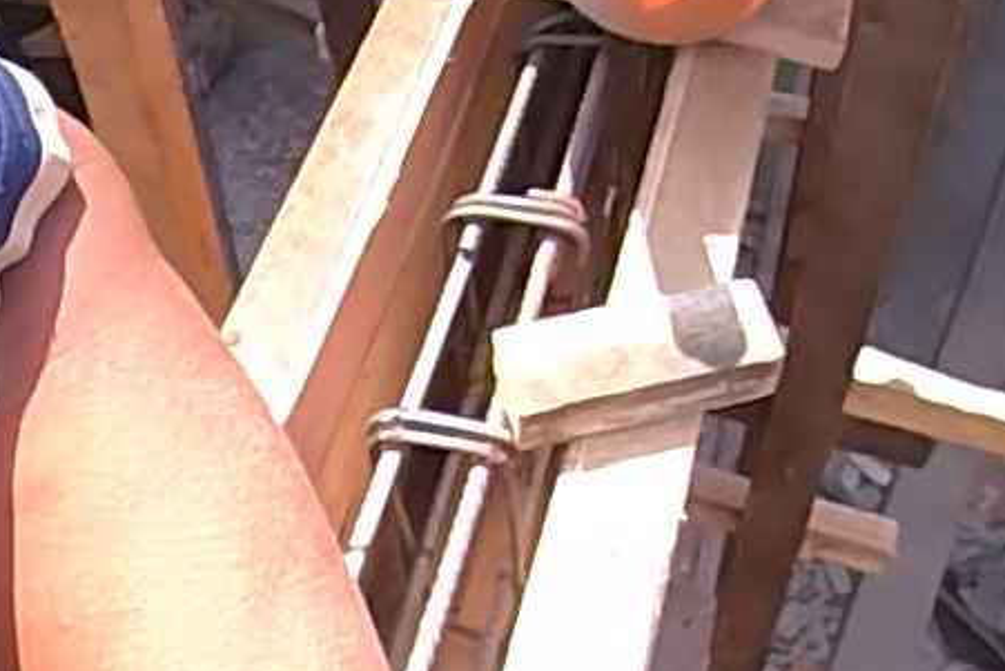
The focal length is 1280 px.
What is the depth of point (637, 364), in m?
0.681
